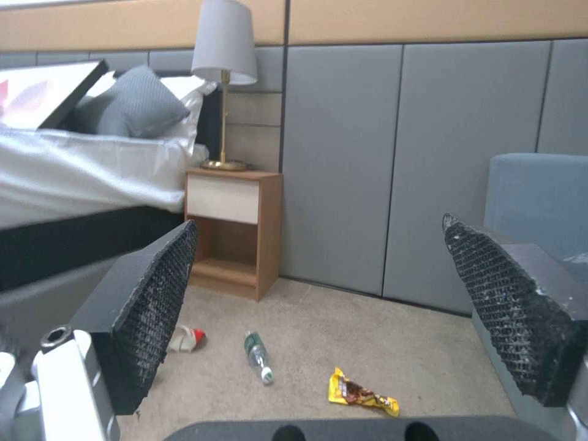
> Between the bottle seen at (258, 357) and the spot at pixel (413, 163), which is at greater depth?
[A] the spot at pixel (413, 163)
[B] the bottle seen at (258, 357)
[A]
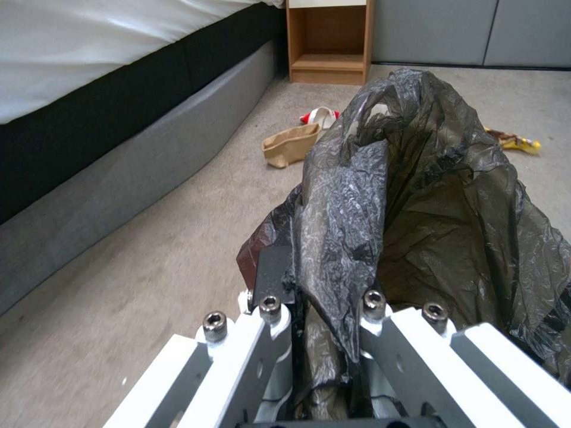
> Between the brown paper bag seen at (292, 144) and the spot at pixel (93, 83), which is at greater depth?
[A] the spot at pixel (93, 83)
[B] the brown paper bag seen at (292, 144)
[B]
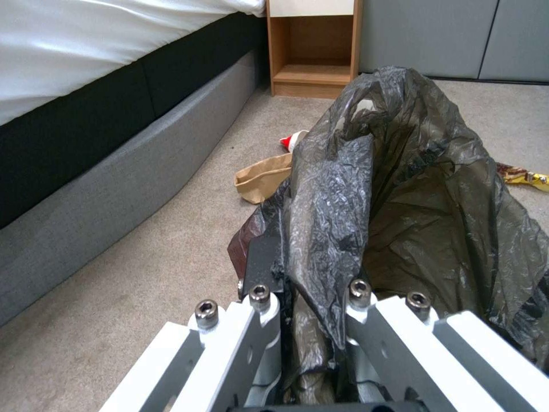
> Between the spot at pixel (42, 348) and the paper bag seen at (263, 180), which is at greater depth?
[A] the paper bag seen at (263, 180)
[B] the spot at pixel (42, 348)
[A]
